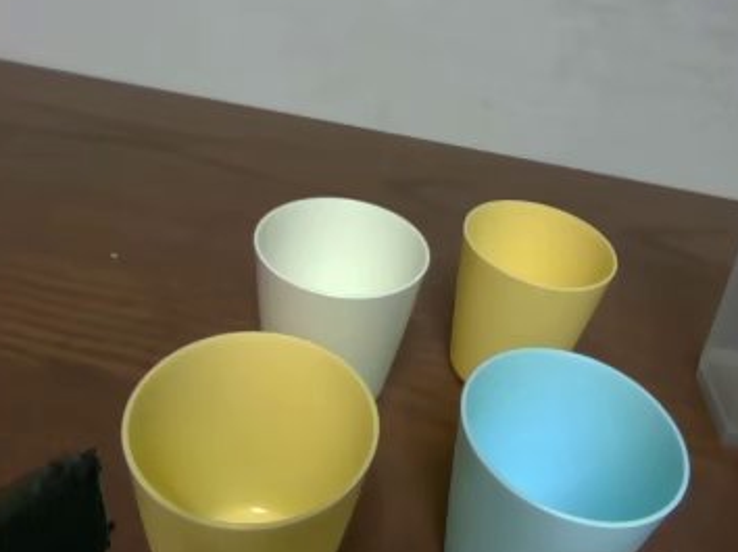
Operator: Pulling the blue cup located at (570,461) to centre it in the picture: is the trailing edge its right or left side?
Robot: Right.
Operator: If someone said the camera shows the yellow cup located at (524,251) on the gripper's right, would you disagree or agree?
Robot: Agree.
Operator: Suppose a robot drags the blue cup located at (570,461) a little to the right. Relative to the image, is that away from the centre or toward the centre?
Robot: Away from the centre.
Operator: Scanning sideways across the image, starting from which edge, right or left, would the yellow cup located at (524,251) turn up sooner?
Robot: Right.
